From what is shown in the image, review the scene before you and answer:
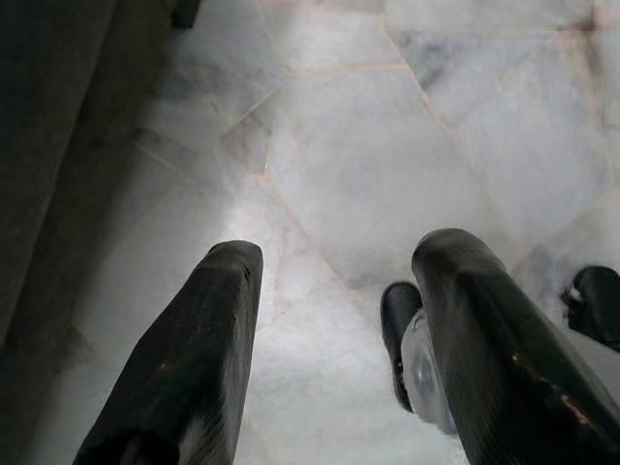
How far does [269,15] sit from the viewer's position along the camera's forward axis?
0.658 m

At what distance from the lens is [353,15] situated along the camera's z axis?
64.2 cm

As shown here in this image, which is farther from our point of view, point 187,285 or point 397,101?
point 397,101

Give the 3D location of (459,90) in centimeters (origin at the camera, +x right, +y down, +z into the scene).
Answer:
(22.7, -21.9, 62.0)

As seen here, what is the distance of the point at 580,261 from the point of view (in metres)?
0.596

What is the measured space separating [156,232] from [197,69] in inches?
11.29

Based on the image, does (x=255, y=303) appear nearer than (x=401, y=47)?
Yes

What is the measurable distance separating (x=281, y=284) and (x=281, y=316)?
5.2 cm

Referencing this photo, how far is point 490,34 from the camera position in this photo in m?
0.617

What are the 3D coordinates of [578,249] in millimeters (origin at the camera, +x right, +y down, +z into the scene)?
(400, 30, 597)

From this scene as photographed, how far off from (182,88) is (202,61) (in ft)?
0.188

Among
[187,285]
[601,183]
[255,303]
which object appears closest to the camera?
[187,285]

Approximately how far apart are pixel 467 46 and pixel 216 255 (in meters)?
0.661

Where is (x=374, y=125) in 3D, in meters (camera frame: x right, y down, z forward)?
(0.095, -0.167, 0.634)

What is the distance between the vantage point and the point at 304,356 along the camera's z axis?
638mm

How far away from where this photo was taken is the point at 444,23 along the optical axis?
62.3 centimetres

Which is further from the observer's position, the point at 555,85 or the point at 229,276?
the point at 555,85

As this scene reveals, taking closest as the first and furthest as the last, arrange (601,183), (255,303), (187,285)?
(187,285)
(255,303)
(601,183)

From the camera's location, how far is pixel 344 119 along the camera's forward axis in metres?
0.639

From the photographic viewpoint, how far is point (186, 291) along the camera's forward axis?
0.073 m

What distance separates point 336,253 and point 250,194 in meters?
0.172

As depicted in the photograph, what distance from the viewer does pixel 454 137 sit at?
620 millimetres

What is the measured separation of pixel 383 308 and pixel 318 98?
0.353 metres
